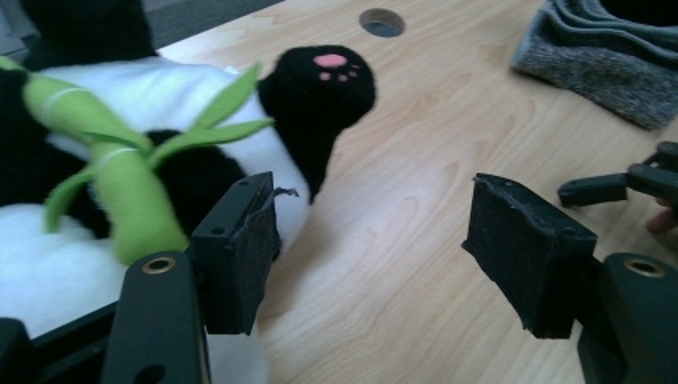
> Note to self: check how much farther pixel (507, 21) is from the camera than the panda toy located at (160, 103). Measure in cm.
The gap is 22.8 cm.
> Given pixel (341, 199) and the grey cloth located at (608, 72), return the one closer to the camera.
Pretty sure it's pixel (341, 199).
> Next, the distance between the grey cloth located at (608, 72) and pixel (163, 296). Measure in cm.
Looks like 38.8 cm.
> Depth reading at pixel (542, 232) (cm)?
I'd estimate 7.1 cm.
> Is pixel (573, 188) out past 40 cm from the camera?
No.
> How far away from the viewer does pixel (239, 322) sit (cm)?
7.5 cm.
